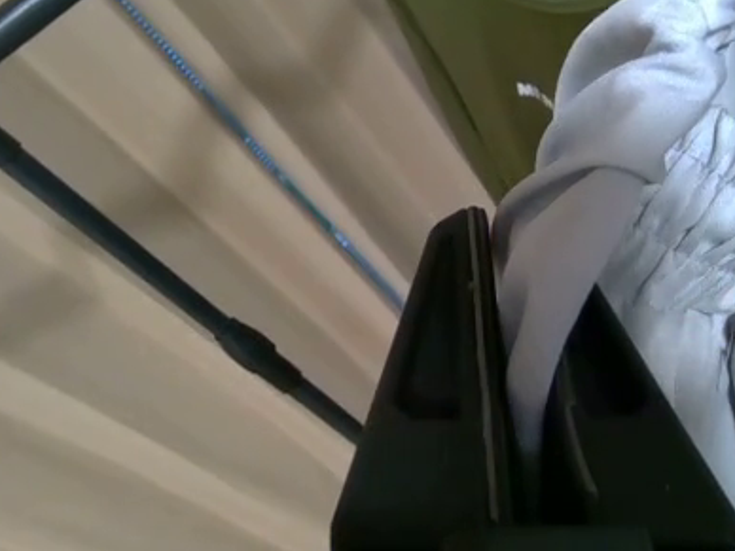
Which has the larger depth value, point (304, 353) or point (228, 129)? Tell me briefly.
Point (304, 353), I'd say.

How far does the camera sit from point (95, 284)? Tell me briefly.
Roughly 74 cm.

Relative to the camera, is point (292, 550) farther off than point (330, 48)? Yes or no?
Yes.

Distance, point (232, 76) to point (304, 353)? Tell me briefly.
41 cm or so.

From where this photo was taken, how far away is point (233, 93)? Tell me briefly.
Close to 62 cm.

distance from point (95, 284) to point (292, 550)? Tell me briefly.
Best guess: 70 cm.

